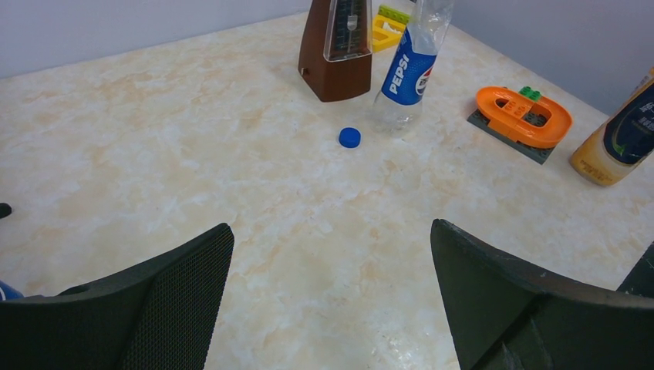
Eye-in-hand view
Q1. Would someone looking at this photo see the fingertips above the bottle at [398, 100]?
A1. No.

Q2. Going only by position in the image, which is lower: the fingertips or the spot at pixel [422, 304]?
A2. The spot at pixel [422, 304].

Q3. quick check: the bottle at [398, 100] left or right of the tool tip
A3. Right.

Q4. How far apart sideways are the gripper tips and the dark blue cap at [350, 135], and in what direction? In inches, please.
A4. 1.0 inches to the right.

